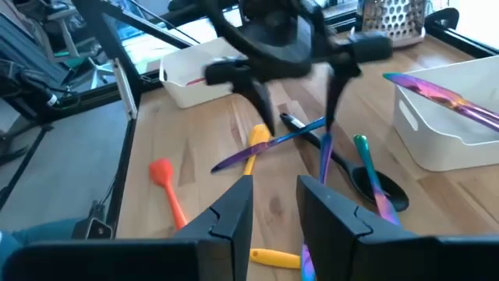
After a left-right flip of the image, is the orange spatula at pixel (160, 167) to the right or left of the black ladle at pixel (395, 194)? Answer: Right.
If the black ladle at pixel (395, 194) were packed so it is in the same image column as the orange spatula at pixel (160, 167), would that mean pushing it right? Answer: No.
